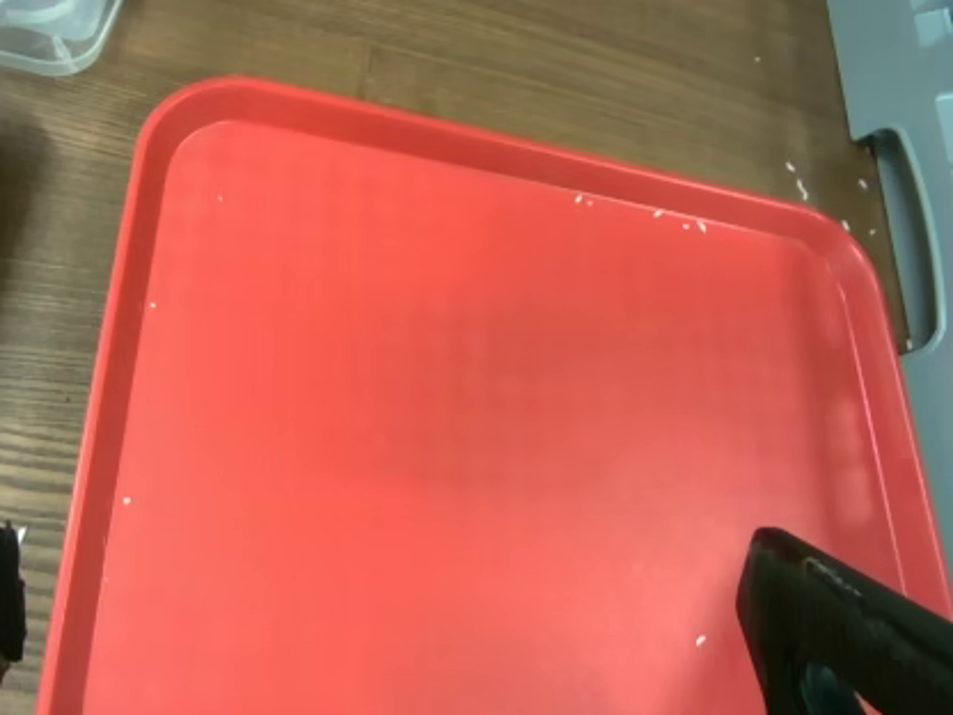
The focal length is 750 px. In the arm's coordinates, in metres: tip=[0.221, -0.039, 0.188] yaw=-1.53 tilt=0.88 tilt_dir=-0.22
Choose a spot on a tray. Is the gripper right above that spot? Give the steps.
Tray: pixel (500, 363)
Where the gripper would land: (216, 586)
Error right in the image ≈ 0.118 m
Error up in the image ≈ 0.098 m
Image right, in the arm's axes = (cos(yaw), sin(yaw)) = (cos(-1.53), sin(-1.53)) = (0.041, -0.999)
Image up, in the arm's axes = (-sin(yaw), cos(yaw)) = (0.999, 0.041)
Move = error right * image right + error up * image up = 0.118 * (0.041, -0.999) + 0.098 * (0.999, 0.041) = (0.103, -0.114) m
Target = tip + move = (0.221, -0.039) + (0.103, -0.114) = (0.324, -0.153) m
Length of the move = sqrt(0.103^2 + (-0.114)^2) = 0.154 m
Lined up (within 0.02 m)? 0.154 >= 0.02, so no
